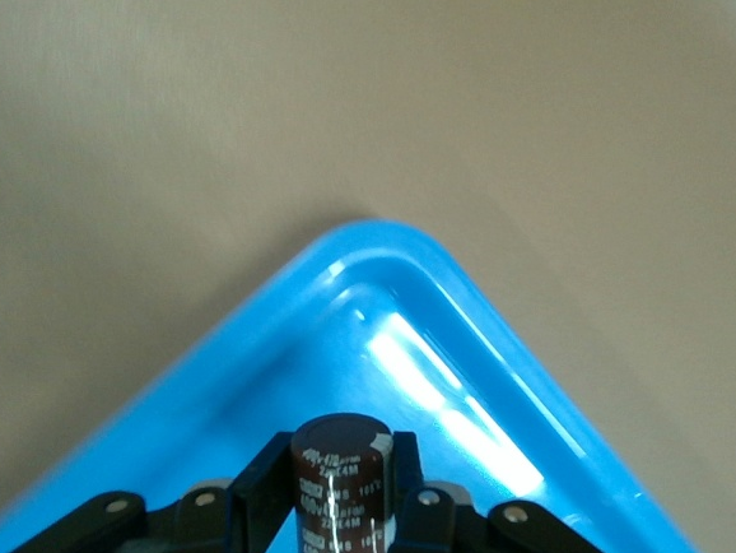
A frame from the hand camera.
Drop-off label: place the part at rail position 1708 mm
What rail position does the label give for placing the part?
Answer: The label gives a rail position of 1708 mm.
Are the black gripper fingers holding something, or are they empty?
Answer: They are closed around an object and holding it.
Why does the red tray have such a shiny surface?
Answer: The tray is blue, not red.
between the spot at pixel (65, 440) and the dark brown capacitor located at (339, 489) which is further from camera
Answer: the spot at pixel (65, 440)
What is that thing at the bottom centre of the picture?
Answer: It looks like a dark brown cylindrical capacitor with pale printing on its side.
